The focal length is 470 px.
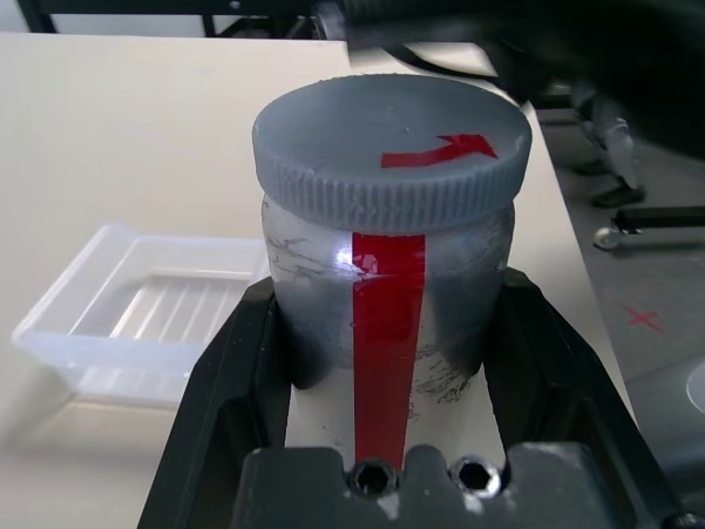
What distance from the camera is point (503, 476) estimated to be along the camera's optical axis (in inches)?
2.42

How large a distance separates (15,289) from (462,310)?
0.931 feet

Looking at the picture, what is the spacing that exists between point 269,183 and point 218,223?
10.37 inches

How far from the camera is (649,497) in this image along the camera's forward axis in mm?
60

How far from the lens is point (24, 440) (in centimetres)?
19.8

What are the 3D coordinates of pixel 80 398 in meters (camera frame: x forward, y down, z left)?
(0.212, 0.062, 0.127)

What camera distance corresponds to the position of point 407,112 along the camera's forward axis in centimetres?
8.7

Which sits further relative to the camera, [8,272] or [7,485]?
[8,272]

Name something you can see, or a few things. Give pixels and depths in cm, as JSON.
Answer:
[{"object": "capped bottle", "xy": [384, 275], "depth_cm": 7.7}]

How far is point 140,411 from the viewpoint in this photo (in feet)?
0.68

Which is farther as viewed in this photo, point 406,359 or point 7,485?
point 7,485

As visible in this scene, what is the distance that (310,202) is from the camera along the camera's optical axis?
2.88 inches

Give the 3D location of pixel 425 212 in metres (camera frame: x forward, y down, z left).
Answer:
(0.071, -0.008, -0.011)

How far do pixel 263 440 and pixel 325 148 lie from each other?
0.171 ft

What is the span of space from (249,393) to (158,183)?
1.084 feet

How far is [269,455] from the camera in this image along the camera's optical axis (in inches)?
2.46

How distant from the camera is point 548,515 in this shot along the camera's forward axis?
5.5cm

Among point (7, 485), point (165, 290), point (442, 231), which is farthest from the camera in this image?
point (165, 290)
